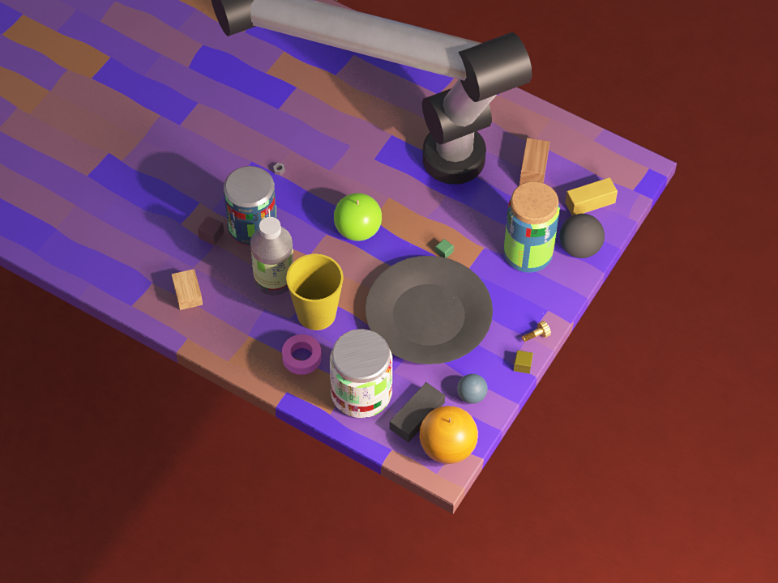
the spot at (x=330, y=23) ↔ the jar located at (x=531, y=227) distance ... 41 centimetres
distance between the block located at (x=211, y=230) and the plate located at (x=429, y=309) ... 35 centimetres
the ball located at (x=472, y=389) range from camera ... 268 centimetres
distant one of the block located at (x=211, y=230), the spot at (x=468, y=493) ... the spot at (x=468, y=493)
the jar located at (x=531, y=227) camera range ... 273 centimetres
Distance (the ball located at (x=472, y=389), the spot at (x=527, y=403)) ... 112 centimetres
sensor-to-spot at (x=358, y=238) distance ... 283 centimetres
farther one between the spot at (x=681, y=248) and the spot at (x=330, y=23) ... the spot at (x=681, y=248)
